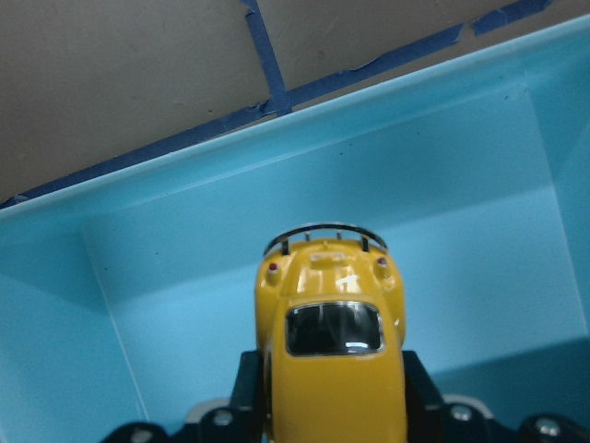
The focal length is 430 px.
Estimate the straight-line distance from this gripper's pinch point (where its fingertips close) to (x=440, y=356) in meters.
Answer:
0.14

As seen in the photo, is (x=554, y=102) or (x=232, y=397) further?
(x=554, y=102)

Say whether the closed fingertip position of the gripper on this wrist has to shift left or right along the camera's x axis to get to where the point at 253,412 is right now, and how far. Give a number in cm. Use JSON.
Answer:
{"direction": "left", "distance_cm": 2.4}

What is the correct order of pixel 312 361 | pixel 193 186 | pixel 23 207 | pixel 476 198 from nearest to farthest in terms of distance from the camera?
pixel 312 361, pixel 23 207, pixel 476 198, pixel 193 186

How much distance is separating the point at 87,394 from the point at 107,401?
0.060 feet

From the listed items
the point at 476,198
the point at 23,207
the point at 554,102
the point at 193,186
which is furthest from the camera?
the point at 193,186

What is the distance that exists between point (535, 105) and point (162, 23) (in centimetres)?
22.8

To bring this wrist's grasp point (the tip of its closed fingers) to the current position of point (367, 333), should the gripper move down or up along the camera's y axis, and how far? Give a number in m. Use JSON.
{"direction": "up", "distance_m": 0.029}

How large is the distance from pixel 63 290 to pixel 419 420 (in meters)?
0.24

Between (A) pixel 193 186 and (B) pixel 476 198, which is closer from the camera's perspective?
(B) pixel 476 198

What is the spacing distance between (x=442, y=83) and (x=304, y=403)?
0.465 feet

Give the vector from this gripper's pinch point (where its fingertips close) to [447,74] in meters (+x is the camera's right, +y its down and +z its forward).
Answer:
(0.047, -0.117, 0.008)

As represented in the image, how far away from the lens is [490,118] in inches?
9.53

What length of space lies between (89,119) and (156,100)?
5.0 centimetres

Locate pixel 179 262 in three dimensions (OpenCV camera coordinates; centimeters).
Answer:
(-8.1, 2.9, 28.5)

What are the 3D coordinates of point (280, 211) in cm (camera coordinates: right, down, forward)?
(-1.3, -0.4, 26.8)

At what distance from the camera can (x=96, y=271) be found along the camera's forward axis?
29.6cm

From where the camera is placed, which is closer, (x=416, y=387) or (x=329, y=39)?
(x=416, y=387)

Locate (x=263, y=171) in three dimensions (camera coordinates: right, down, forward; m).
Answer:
(-0.023, -0.030, 0.267)

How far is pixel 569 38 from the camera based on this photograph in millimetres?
159

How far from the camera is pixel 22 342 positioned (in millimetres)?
237

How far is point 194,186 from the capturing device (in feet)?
0.90

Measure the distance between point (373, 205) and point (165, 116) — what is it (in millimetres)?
145

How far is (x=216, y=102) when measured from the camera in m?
0.27

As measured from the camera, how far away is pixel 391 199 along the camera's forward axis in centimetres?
25.8

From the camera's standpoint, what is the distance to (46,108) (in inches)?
11.41

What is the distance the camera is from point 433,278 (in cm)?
26.3
